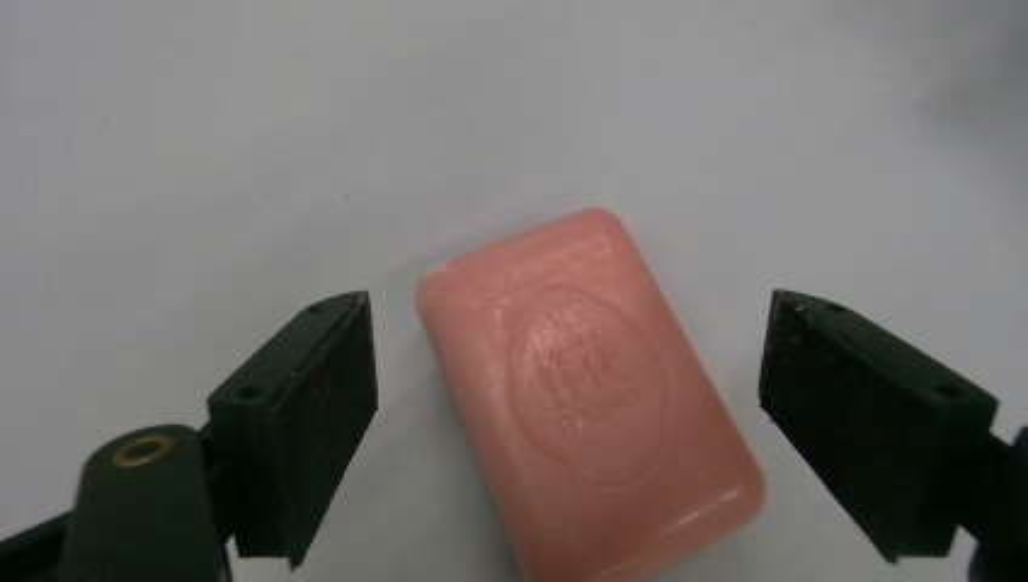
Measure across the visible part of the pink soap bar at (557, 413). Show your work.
Physical size ~ 5.1 cm
Endpoints: (476, 447), (696, 358)
Size in pixels = sqrt((696 - 476)**2 + (447 - 358)**2) = 237 px
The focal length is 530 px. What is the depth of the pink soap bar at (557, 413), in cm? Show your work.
Distance = focal length * physical size / size in pixels = 530 * 5.1 / 237 = 11.4 cm
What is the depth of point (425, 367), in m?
0.138
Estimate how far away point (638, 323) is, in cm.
11.5
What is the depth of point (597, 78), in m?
0.172
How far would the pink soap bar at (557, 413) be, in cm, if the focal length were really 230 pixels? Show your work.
Distance = focal length * physical size / size in pixels = 230 * 5.1 / 237 = 4.9 cm
